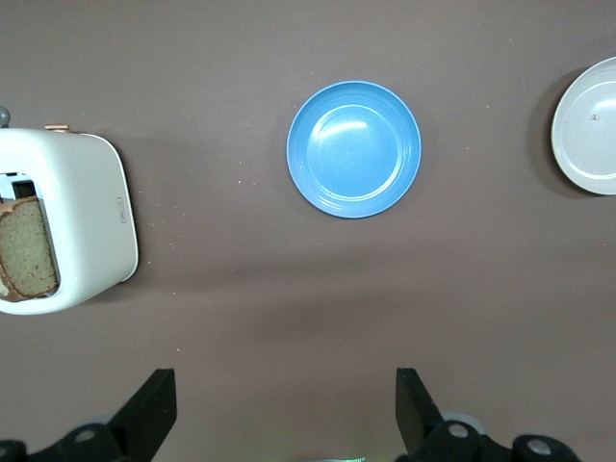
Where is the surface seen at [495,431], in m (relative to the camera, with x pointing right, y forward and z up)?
(0.327, 0.657, -0.350)

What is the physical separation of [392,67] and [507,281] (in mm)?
386

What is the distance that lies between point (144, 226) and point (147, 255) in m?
0.047

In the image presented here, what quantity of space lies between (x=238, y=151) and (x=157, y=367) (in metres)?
0.392

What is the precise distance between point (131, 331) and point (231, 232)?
245 millimetres

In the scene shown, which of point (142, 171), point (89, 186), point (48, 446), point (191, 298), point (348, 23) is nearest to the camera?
point (89, 186)

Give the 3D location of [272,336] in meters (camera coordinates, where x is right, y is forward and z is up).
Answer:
(-0.064, 0.626, -0.170)

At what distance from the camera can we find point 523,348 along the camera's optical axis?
2.062 feet

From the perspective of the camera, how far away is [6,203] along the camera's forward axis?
394 mm

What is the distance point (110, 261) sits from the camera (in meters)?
0.507

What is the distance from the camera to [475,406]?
2.126ft

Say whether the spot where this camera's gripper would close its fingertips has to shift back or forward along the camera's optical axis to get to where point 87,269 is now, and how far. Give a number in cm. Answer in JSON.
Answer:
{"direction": "forward", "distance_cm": 29.5}

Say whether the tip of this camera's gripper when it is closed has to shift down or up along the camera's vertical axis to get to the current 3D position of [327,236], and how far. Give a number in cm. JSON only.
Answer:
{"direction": "up", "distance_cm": 6.0}

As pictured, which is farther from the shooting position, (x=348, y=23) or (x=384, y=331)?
(x=384, y=331)

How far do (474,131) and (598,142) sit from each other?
18.6 centimetres

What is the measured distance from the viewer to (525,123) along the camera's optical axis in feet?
1.846

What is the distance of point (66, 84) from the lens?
553 millimetres

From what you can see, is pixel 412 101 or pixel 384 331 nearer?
pixel 412 101

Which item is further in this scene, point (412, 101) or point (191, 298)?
point (191, 298)

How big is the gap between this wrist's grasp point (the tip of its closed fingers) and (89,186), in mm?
429

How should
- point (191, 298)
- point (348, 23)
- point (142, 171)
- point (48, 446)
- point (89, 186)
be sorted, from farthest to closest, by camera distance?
point (48, 446) → point (191, 298) → point (142, 171) → point (348, 23) → point (89, 186)

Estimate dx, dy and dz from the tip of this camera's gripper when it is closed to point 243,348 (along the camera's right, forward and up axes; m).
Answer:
(-0.105, 0.465, -0.130)

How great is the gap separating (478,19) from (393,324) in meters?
0.483

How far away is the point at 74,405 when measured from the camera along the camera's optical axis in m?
0.651

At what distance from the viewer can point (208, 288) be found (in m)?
0.611

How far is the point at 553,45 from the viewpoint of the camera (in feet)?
1.783

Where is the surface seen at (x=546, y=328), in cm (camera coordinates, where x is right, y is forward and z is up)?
(39.6, 62.2, -15.8)
